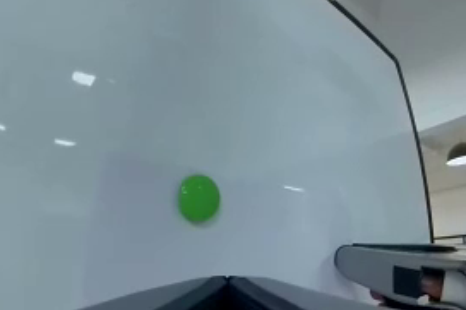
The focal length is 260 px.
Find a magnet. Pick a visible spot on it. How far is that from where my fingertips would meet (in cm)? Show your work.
Where the fingertips would meet: pixel (254, 266), depth ≈ 11.0 cm
Magnet: pixel (197, 197), depth ≈ 16.5 cm
Ahead = object depth − fingertip depth = 16.5 − 11.0 = 5.5 cm
Right of the fingertips ≈ -3.3 cm
Down from the fingertips ≈ -2.1 cm
Total distance = √(ahead² + right² + down²) = √(5.5² + (-3.3)² + (-2.1)²) = 6.7 cm
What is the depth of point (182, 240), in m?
0.15
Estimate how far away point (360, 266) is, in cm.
17.8
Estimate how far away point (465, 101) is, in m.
1.74
